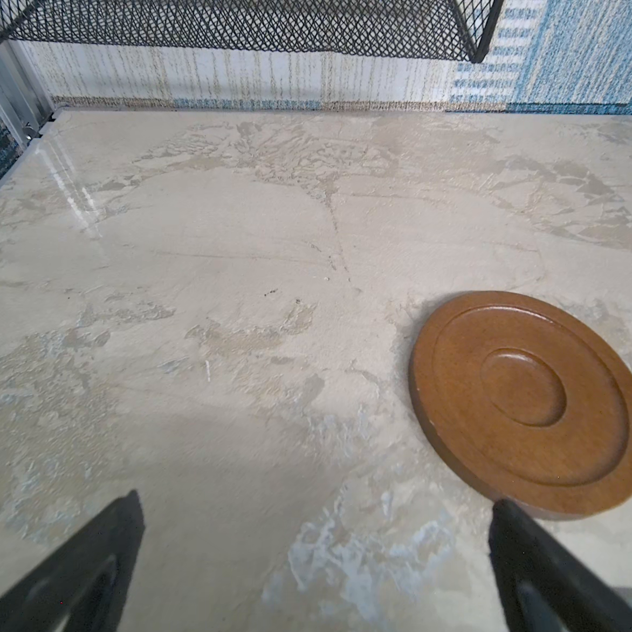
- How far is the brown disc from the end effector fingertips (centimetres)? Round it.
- 13 cm
